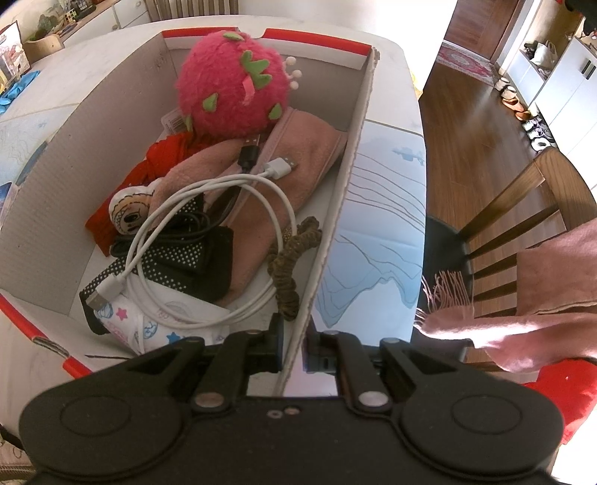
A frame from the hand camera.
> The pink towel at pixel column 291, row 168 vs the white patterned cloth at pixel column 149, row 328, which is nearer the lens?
white patterned cloth
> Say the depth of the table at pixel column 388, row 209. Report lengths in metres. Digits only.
0.245
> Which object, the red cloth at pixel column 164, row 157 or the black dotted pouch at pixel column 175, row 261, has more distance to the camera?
red cloth
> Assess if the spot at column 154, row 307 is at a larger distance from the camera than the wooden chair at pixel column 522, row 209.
no
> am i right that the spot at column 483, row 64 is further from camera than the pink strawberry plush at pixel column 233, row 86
yes
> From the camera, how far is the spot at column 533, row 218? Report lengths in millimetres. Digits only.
354
